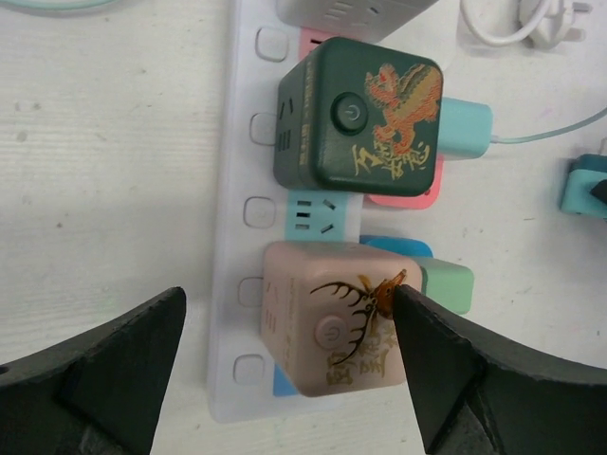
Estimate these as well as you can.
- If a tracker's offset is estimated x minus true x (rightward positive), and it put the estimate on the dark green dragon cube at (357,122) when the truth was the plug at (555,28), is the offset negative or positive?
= negative
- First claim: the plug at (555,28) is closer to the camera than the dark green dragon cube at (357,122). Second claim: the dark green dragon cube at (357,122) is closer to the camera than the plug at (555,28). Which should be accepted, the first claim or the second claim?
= the second claim
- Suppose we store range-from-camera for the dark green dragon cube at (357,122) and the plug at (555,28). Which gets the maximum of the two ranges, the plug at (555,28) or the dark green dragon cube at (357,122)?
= the plug
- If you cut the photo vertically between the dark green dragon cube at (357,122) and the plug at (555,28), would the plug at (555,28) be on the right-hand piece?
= yes
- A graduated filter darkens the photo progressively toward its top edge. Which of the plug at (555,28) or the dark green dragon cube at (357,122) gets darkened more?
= the plug
